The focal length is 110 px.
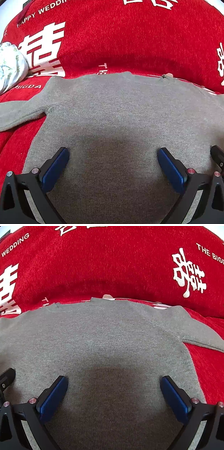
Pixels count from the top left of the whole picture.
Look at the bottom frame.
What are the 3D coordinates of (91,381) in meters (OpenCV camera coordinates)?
(-0.021, 0.044, 0.107)

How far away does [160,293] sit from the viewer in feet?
1.110

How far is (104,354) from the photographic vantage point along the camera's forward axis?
0.444ft

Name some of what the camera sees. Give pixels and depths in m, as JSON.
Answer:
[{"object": "red plush sofa cover", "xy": [116, 264], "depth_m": 0.288}]

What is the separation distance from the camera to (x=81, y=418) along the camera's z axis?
76 millimetres

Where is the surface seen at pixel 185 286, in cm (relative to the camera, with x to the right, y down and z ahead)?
(26.6, -19.5, 30.5)

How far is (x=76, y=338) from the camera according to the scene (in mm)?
161

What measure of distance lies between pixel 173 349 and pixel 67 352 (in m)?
0.145

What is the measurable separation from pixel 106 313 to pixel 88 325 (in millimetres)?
54

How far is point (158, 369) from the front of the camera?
0.115m

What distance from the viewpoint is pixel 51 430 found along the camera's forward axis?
0.061 meters

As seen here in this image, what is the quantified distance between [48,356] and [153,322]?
18.6cm

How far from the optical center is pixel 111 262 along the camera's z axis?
0.934 ft

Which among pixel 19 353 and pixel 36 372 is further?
pixel 19 353

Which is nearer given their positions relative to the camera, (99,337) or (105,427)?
(105,427)

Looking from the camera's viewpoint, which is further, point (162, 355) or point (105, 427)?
point (162, 355)

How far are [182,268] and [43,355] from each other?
474 millimetres

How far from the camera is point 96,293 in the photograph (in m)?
0.354
